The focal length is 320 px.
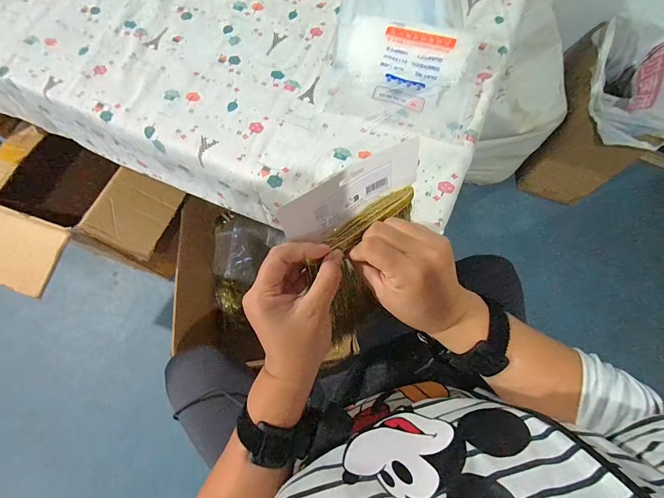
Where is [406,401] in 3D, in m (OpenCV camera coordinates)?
(0.084, 0.171, 0.363)

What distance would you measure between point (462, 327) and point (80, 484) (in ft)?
4.16

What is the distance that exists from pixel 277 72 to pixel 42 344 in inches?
49.63

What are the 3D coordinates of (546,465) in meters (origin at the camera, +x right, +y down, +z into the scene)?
(0.147, 0.148, 0.221)

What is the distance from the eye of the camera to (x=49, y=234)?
739 millimetres

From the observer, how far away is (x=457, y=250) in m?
1.45

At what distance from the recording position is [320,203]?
286mm

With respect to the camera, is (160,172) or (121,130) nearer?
(121,130)

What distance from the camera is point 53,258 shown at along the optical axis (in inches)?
28.92

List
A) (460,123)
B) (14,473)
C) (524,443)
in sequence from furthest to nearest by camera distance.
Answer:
(14,473) > (460,123) > (524,443)

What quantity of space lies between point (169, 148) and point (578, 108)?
117.1cm

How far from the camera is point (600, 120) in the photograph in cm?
93.7

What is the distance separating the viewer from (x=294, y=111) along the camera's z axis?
1.567ft

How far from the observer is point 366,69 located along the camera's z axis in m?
0.49

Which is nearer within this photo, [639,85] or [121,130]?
[121,130]

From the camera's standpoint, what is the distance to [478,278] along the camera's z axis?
2.309ft

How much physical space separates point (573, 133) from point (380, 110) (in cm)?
91.5

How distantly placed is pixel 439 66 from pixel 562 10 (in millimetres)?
1145

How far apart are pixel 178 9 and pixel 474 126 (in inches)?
20.88

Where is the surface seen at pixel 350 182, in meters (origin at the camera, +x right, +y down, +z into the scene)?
(0.018, -0.063, 0.305)

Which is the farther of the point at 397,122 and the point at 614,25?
the point at 614,25

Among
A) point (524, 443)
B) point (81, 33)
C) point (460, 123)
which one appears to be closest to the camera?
point (524, 443)

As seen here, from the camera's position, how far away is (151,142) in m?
0.47
